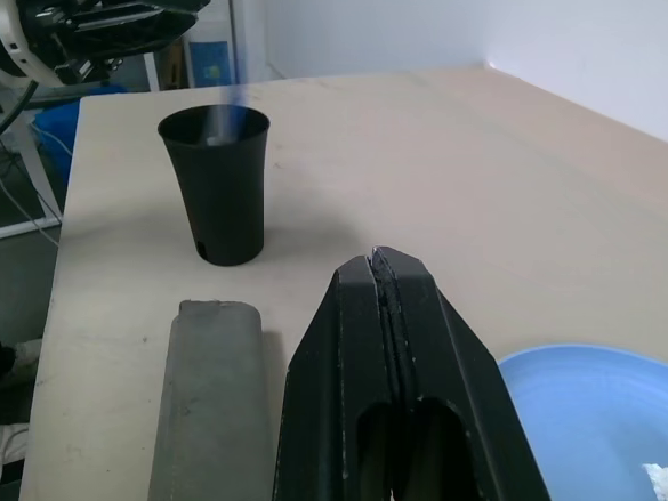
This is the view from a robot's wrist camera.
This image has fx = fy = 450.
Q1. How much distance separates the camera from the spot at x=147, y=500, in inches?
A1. Its depth is about 8.3 in.

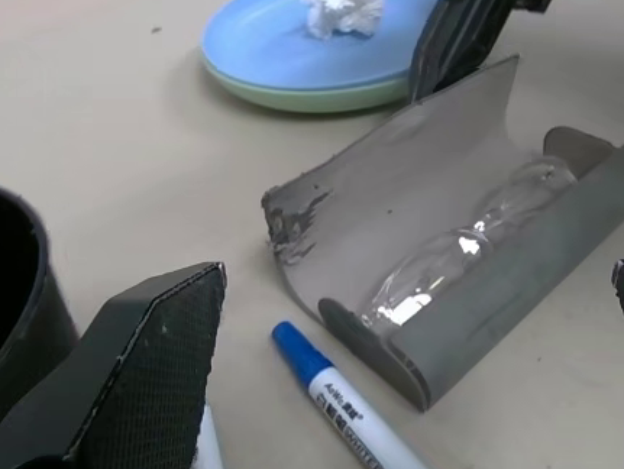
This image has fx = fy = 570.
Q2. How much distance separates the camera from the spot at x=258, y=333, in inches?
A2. Its depth is about 9.4 in.

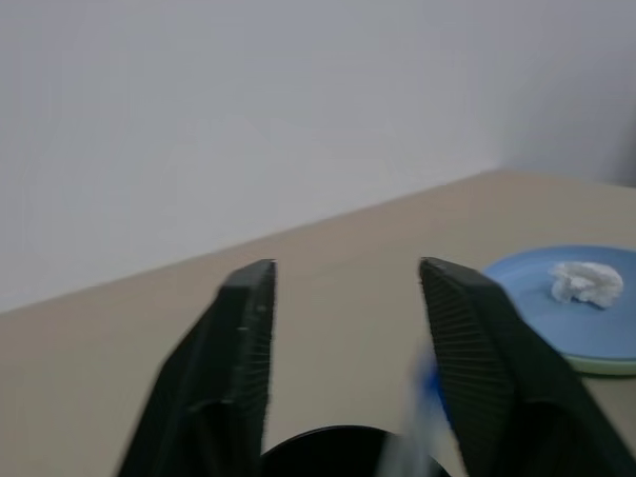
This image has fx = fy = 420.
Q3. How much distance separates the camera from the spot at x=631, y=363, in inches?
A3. Its depth is about 12.1 in.

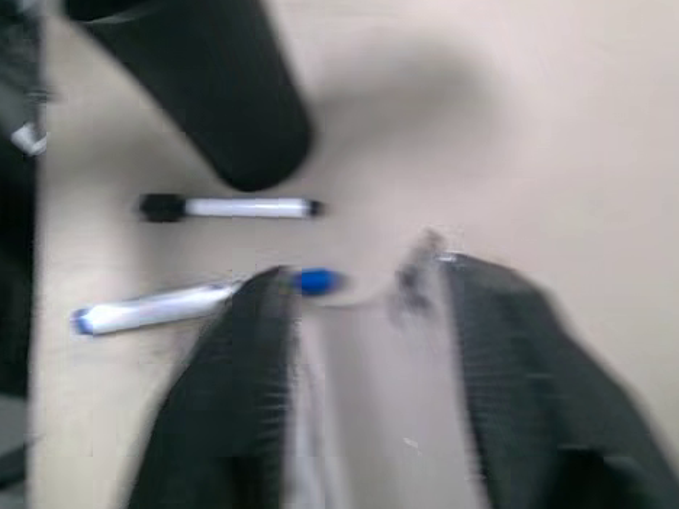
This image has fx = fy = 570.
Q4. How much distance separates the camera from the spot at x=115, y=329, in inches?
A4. Its depth is about 10.6 in.

